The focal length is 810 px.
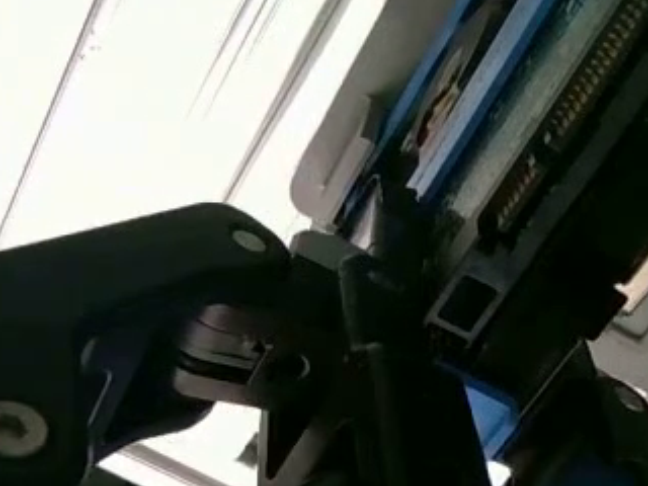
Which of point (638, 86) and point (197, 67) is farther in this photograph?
point (197, 67)

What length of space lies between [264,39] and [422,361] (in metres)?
0.184

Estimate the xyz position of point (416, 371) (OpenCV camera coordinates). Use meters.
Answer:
(0.011, 0.015, 0.095)

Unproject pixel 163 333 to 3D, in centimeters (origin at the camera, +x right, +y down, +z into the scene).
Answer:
(-1.9, 1.1, 9.8)

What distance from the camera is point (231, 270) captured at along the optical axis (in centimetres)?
10.3

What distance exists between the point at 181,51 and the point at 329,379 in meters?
0.181

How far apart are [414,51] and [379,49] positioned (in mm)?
11

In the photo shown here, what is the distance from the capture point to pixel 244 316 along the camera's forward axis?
4.10 inches

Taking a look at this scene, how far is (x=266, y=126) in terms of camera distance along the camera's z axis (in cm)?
27.5

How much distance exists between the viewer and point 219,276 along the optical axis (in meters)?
0.101

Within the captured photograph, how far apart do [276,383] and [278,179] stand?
177 millimetres

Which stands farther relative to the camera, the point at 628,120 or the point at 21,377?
the point at 628,120

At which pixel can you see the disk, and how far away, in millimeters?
(610, 55), 102 millimeters

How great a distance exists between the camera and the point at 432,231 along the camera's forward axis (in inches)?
5.41

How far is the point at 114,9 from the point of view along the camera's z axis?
0.264m

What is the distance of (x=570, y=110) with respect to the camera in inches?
4.21

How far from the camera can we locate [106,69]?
0.896ft

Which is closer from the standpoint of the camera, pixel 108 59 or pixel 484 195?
pixel 484 195
